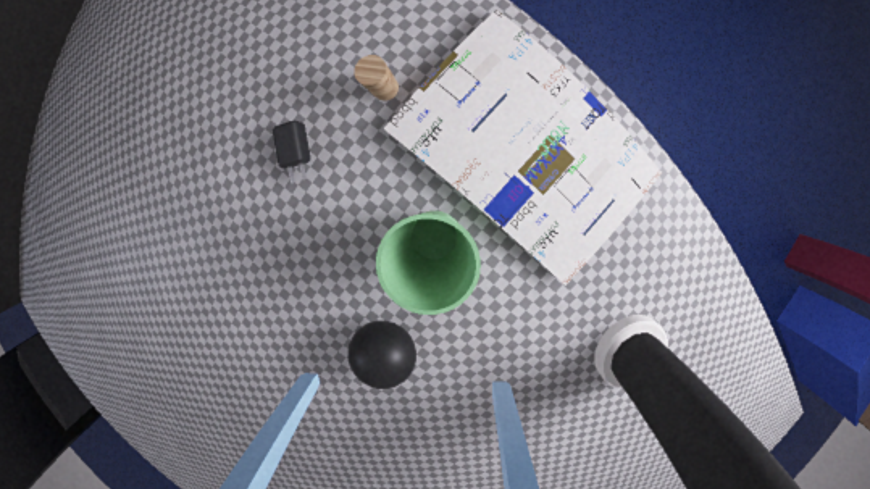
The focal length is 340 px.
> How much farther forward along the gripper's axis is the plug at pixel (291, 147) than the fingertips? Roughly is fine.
21 centimeters.
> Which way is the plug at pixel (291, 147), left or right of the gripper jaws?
Left.
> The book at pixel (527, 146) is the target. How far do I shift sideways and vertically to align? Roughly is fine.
8 centimeters right and 8 centimeters up.
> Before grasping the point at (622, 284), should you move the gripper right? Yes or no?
Yes.
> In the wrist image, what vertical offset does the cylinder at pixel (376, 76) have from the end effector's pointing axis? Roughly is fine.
13 centimeters up.
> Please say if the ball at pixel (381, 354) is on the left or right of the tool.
Left.
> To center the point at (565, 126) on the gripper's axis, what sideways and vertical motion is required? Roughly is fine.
11 centimeters right and 9 centimeters up.
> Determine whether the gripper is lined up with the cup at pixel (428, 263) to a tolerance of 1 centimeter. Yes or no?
No.
